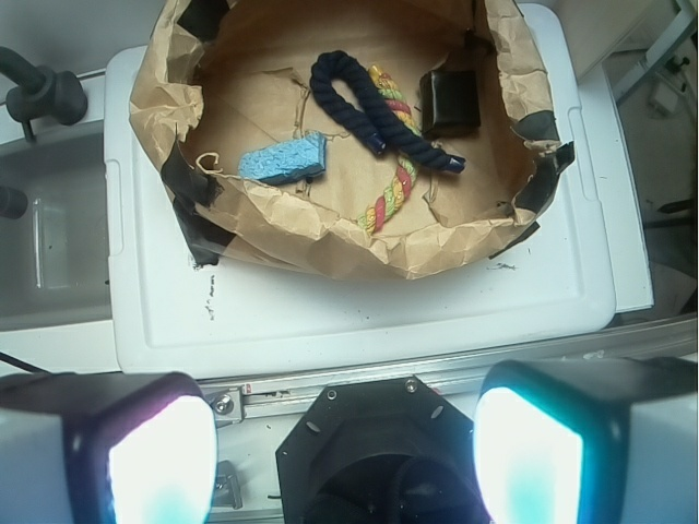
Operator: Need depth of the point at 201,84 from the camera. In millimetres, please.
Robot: The depth is 295 millimetres.
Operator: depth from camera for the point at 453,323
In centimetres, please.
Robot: Roughly 27.6 centimetres.
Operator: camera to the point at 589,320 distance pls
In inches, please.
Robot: That's 10.7 inches.
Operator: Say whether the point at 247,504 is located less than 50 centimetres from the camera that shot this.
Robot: yes
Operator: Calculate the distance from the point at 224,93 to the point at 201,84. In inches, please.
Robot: Approximately 0.9 inches.
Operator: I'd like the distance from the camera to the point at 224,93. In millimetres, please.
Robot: Roughly 295 millimetres from the viewpoint.
